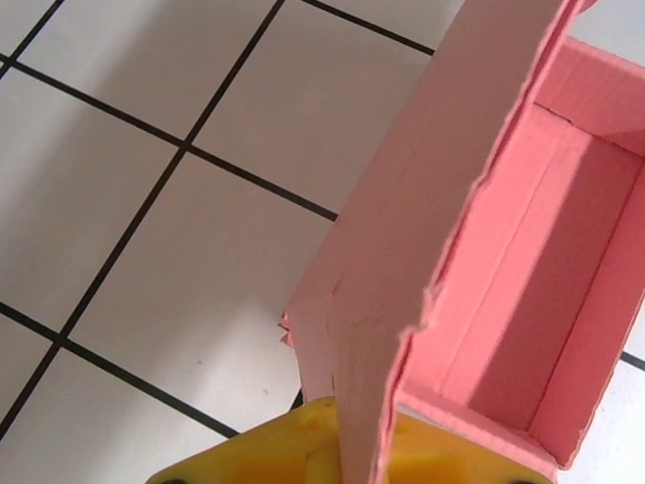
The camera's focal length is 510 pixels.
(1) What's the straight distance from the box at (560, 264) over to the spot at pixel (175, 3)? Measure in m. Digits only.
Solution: 0.23
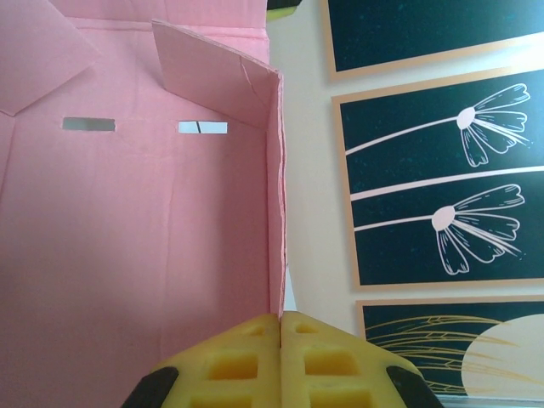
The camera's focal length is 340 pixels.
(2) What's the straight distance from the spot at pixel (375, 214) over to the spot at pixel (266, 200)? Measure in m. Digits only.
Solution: 0.42
